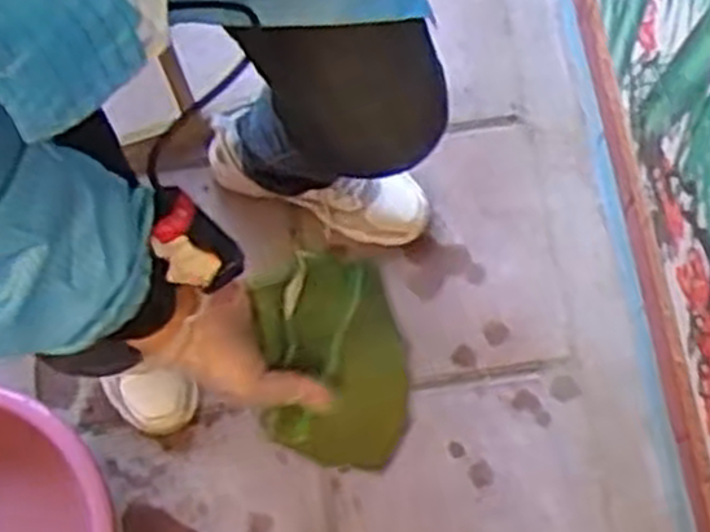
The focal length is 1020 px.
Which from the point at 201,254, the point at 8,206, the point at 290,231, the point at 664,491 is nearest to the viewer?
the point at 8,206

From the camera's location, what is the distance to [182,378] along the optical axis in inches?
44.40

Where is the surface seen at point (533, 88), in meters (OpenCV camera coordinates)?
(0.221, -0.220, 1.256)

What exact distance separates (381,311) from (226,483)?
436mm

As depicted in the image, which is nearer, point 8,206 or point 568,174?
point 8,206

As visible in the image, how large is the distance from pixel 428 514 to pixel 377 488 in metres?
0.060

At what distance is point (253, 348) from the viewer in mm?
695

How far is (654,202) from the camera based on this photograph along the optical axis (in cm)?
96.2

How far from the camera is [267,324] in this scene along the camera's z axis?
70.6 cm

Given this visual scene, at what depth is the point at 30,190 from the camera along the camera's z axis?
0.524 m

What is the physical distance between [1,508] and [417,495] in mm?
575

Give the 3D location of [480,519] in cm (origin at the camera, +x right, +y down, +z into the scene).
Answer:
(13.3, 27.0, 108.3)

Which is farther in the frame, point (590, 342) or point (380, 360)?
point (590, 342)

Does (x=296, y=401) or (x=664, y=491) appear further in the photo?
(x=664, y=491)

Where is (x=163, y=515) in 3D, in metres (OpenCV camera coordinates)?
(-0.206, 0.270, 1.107)

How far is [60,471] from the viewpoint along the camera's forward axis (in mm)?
1442

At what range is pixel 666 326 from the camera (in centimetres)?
98.6

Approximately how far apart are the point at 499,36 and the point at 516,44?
0.027 metres

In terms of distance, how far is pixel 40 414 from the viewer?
1.083 m

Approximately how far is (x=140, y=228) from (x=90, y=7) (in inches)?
14.50

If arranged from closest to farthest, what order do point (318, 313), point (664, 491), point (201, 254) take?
point (201, 254), point (318, 313), point (664, 491)

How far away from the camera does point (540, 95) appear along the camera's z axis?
4.098 feet

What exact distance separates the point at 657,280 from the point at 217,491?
0.520 m
